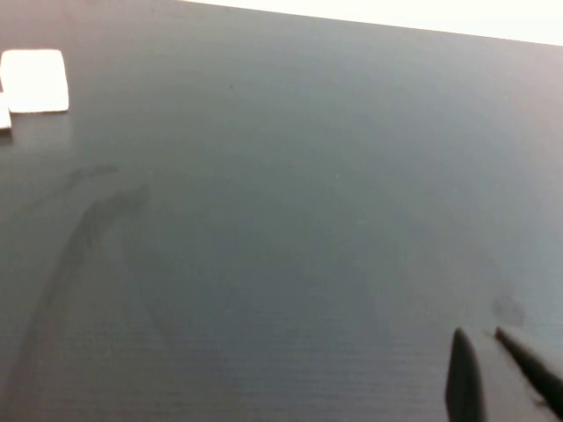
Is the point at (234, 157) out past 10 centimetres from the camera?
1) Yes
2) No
1) Yes
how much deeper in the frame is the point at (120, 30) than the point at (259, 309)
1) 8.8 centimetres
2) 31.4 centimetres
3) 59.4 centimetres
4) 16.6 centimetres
4) 16.6 centimetres
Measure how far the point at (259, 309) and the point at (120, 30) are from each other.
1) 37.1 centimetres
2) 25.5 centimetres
2) 25.5 centimetres
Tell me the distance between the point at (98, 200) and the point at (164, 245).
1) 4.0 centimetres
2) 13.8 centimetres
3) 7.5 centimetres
1) 4.0 centimetres
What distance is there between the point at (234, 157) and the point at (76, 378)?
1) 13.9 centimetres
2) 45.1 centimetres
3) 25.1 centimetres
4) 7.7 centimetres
1) 13.9 centimetres
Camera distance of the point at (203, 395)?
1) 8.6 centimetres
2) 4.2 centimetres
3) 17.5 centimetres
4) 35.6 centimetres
3) 17.5 centimetres
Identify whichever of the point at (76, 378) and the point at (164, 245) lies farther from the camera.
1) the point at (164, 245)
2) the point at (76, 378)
1) the point at (164, 245)
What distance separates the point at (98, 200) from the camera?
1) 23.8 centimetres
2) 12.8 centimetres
1) 23.8 centimetres
